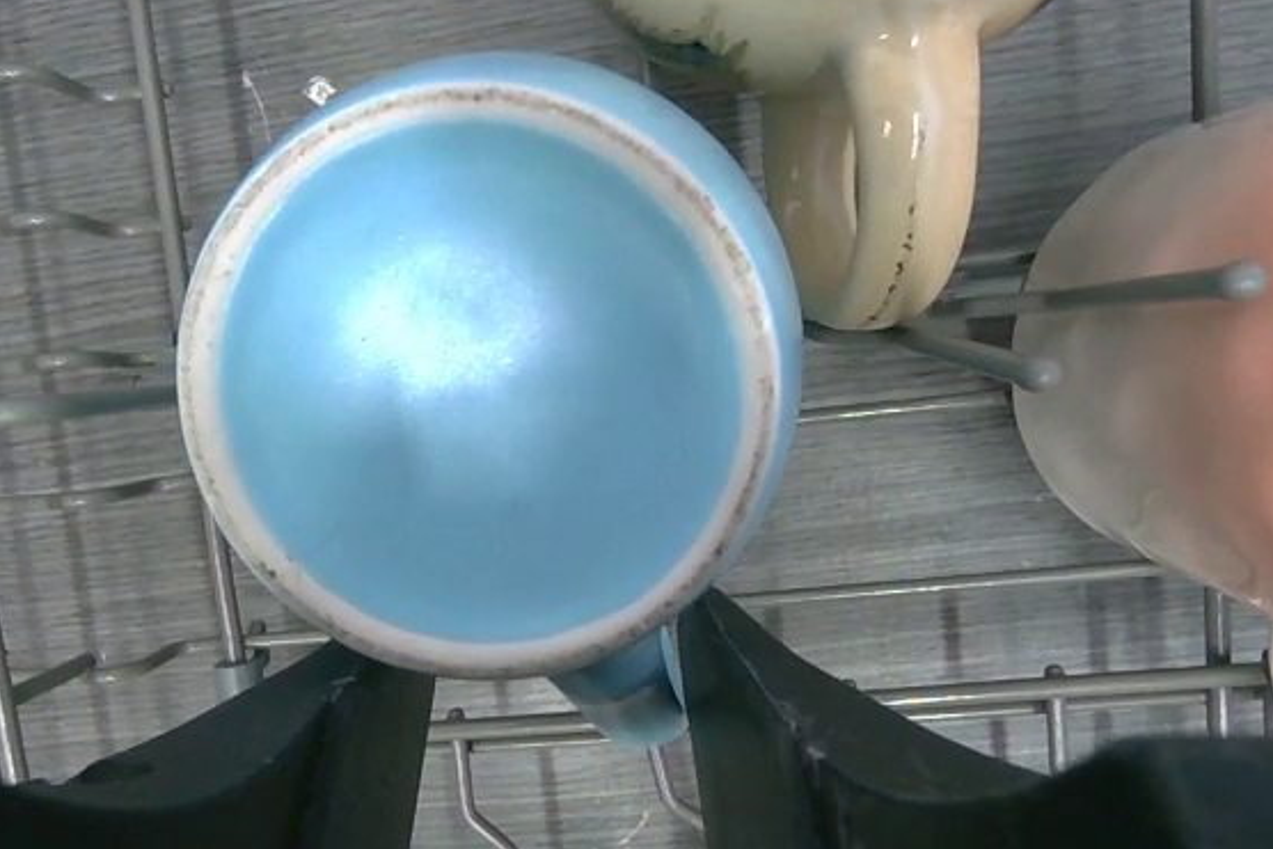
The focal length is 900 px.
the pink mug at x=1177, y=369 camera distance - 120 mm
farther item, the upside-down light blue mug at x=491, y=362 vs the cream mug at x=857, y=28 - the cream mug
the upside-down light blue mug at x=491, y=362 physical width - 61 mm
